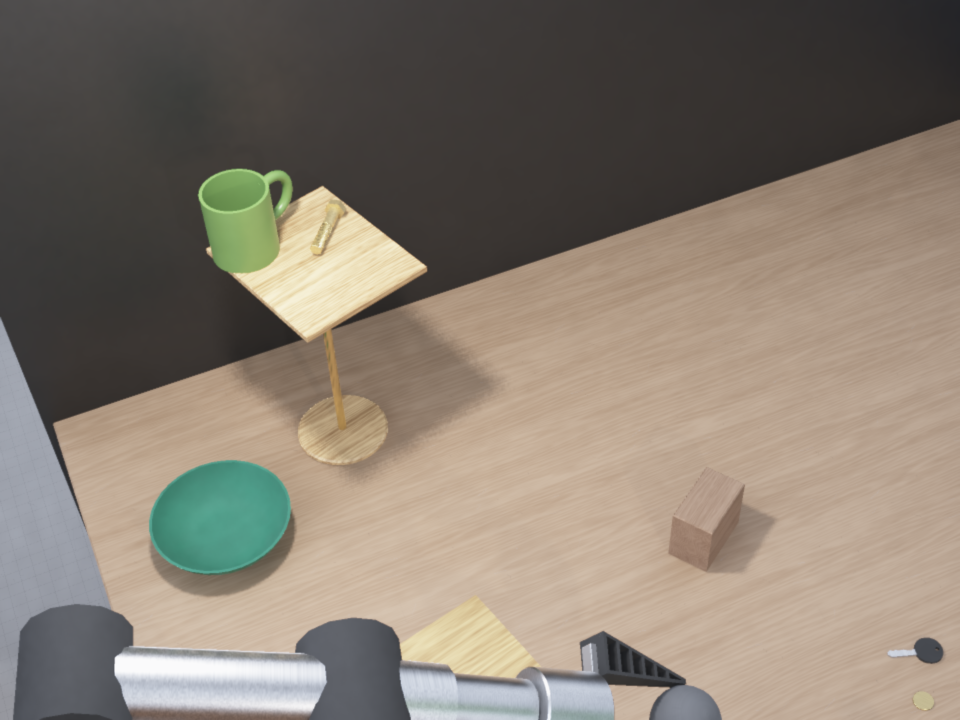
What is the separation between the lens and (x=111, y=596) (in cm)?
139.6

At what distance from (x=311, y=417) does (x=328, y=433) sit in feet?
0.11

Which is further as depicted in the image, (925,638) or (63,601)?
(63,601)

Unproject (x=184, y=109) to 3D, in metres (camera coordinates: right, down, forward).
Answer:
(-0.298, -0.252, 1.364)

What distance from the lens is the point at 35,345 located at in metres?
1.48

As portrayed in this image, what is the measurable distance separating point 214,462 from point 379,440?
0.604 ft

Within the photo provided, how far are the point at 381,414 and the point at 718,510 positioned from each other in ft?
1.34

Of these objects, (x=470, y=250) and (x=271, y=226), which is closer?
(x=271, y=226)

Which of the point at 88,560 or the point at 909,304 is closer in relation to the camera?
the point at 909,304

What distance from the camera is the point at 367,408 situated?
155.5 centimetres

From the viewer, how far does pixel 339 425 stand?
1528mm

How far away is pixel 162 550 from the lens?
1.39 metres

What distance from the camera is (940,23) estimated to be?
175.8cm

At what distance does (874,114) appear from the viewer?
182.2 centimetres

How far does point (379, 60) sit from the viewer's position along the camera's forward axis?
1425mm

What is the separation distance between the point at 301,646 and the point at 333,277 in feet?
1.50

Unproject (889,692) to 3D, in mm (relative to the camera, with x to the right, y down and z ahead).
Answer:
(390, 317, 1291)
